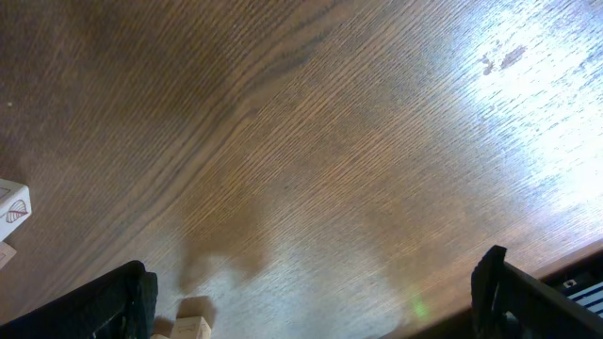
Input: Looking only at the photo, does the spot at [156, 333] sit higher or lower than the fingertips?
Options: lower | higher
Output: lower
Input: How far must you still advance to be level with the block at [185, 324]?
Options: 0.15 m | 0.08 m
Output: 0.15 m
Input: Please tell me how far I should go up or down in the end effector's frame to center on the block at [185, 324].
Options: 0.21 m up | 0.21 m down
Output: 0.21 m down
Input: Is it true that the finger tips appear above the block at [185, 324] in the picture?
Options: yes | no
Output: yes
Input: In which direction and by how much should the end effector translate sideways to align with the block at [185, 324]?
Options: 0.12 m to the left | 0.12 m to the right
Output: 0.12 m to the left
